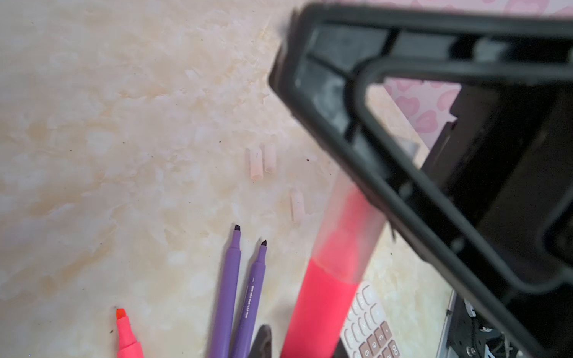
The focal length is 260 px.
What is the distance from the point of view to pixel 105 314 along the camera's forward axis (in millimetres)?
194

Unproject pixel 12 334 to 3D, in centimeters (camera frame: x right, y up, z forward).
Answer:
(-17.7, -9.5, 16.7)

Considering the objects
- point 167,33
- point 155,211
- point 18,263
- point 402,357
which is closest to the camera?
point 18,263

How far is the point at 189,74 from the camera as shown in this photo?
338 mm

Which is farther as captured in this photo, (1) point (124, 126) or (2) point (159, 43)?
(2) point (159, 43)

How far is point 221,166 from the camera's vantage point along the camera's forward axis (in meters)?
0.302

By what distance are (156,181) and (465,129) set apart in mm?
256

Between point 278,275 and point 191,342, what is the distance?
0.102m

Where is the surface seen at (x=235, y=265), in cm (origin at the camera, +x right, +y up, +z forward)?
(-4.9, -7.9, 24.8)

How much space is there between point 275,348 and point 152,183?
0.193 m

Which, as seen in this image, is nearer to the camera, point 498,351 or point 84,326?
point 84,326

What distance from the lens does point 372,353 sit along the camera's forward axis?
0.271m

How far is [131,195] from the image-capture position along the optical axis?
0.787 feet

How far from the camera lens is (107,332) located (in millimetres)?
190

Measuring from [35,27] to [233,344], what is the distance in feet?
1.114

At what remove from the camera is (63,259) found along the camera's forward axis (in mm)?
197

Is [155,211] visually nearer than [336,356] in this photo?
No

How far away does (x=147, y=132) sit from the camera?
0.275 metres

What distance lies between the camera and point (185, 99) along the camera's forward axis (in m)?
0.317

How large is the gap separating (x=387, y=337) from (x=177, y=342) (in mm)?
236

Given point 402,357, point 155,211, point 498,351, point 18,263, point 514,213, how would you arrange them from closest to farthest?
point 514,213 → point 18,263 → point 155,211 → point 402,357 → point 498,351

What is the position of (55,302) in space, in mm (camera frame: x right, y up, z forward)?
(-164, -82, 183)

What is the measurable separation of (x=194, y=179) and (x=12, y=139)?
0.140 m
